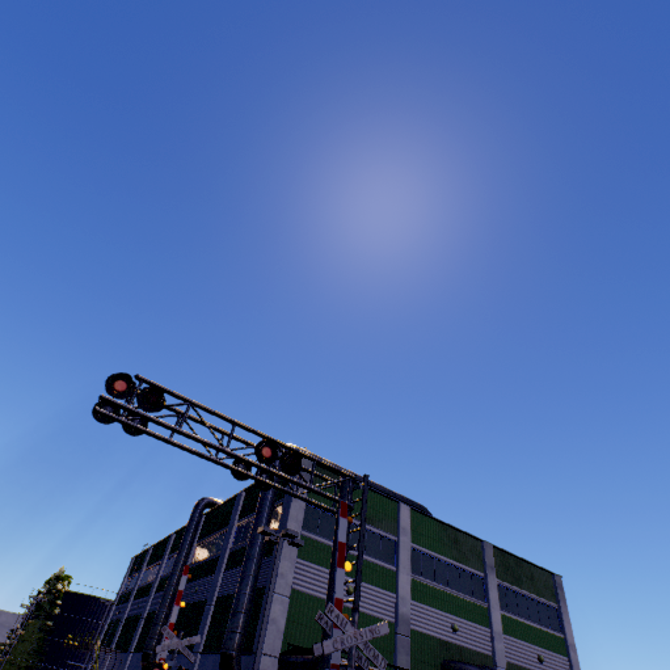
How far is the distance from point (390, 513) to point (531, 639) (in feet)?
44.5

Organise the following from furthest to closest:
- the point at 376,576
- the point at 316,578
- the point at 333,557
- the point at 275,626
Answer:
the point at 376,576 > the point at 316,578 > the point at 275,626 > the point at 333,557

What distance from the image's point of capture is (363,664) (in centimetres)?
984

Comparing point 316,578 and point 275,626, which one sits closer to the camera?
point 275,626

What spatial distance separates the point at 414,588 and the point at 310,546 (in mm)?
7755

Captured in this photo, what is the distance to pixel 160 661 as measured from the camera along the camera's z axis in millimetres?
16002

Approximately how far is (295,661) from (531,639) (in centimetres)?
2128

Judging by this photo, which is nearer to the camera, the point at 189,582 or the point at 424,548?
the point at 424,548

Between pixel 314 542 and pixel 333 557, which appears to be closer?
pixel 333 557

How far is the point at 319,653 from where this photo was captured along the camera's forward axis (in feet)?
30.6

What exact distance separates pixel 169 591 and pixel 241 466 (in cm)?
2456

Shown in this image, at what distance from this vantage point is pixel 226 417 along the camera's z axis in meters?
11.4

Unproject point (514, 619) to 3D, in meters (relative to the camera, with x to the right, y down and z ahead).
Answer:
(12.19, 20.03, 28.31)

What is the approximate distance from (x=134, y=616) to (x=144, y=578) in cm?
432

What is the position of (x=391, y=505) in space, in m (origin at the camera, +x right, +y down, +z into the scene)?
(3.63, 11.79, 27.28)

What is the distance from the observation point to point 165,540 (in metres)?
41.4

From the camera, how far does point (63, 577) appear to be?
2277 inches

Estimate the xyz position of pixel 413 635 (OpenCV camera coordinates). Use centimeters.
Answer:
(441, 1754, 2307)

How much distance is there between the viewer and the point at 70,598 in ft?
192

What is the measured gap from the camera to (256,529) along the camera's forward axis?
2187cm

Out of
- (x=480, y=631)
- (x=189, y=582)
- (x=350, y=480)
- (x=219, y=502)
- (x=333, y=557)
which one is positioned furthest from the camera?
(x=219, y=502)

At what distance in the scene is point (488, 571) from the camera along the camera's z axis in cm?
2902

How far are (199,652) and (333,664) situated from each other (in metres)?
19.5
